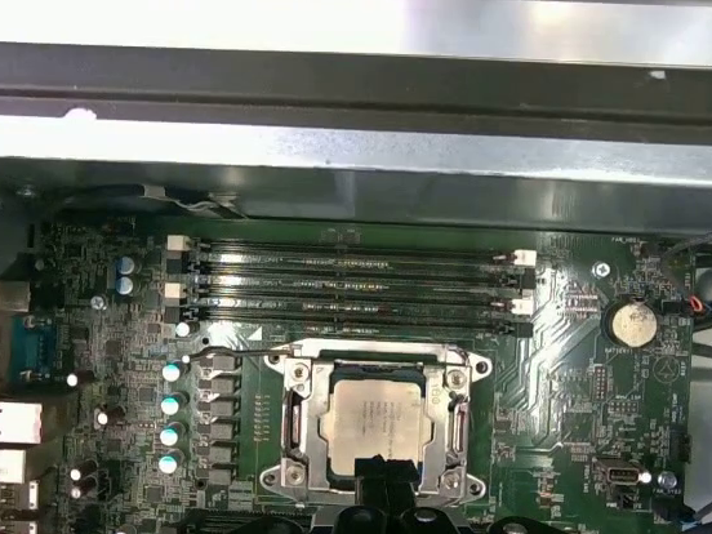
Input: From this vantage point, how far off is the spot at 187,192?
A. 3.5 inches B. 12.2 inches C. 5.3 inches D. 8.0 inches
Output: D
Input: Please report the distance between the lens and the coin battery at 630,321.
A. 9.0 inches B. 12.7 inches
Output: A
Input: Camera-to-cpu at 379,422 range?
A. 8.9 inches B. 17.0 inches
Output: A
Input: I'd like the distance from the camera to the spot at 466,383.
A. 2.2 inches B. 4.4 inches C. 9.0 inches
Output: C
Input: From where this photo was taken, how far away is the motherboard at 563,355?
A. 9.2 inches B. 17.3 inches C. 32.3 inches D. 4.9 inches
Output: A
Input: what is distance of the spot at 698,325 to the camera
A. 20.9 inches B. 9.6 inches
Output: B
